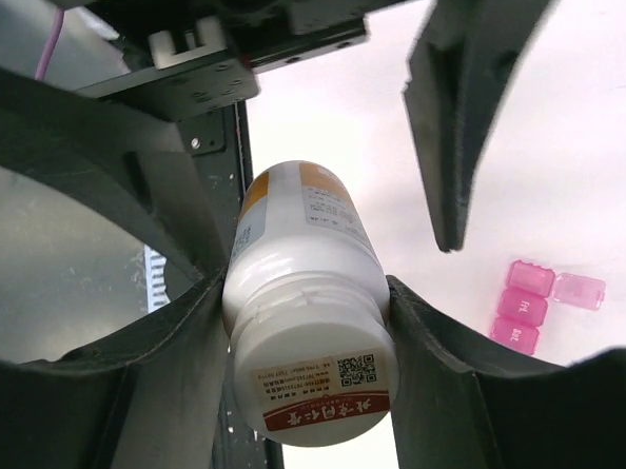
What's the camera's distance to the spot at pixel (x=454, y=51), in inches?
4.1 in
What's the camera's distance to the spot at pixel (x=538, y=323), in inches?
15.0 in
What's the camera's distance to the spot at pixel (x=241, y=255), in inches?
4.6 in
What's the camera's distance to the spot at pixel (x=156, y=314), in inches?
3.9 in
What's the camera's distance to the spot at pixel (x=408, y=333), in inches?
4.0 in
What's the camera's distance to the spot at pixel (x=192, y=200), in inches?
6.4 in
